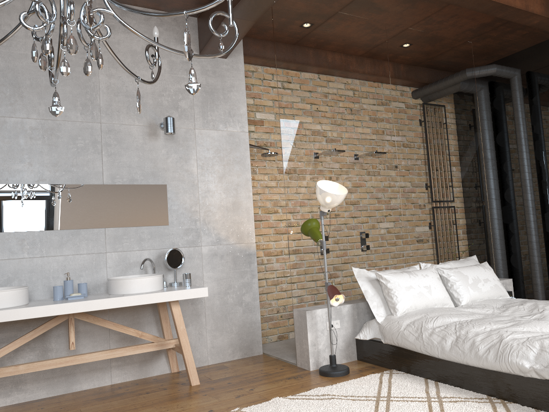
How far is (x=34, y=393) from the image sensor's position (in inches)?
146

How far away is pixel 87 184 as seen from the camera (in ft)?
13.3

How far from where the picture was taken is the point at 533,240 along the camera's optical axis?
19.3 feet

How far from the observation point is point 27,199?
3.80 meters

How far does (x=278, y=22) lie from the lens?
443 cm

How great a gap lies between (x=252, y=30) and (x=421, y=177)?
2.42m

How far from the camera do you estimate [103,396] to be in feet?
12.1

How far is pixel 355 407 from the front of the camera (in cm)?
302

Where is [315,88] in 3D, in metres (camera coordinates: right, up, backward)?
(0.39, 1.12, -4.56)

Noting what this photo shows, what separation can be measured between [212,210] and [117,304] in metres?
1.39

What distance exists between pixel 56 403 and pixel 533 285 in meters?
5.39

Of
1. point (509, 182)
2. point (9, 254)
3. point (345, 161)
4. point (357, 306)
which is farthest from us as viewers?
point (509, 182)

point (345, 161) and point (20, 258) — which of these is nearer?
point (20, 258)

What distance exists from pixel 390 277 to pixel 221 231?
64.4 inches

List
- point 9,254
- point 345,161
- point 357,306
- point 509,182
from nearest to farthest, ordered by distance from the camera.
point 9,254, point 357,306, point 345,161, point 509,182

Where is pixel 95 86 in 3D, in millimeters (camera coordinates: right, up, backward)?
(-1566, 1049, -4163)

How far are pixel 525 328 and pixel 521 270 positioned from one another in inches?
135

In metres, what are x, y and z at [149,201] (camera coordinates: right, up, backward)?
(-1.13, 0.04, -4.29)

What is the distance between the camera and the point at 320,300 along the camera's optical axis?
4.35 m

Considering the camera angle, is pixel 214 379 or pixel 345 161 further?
pixel 345 161

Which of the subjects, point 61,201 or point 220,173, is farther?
point 220,173

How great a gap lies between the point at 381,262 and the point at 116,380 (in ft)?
8.79

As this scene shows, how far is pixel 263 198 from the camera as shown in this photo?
5.36 metres
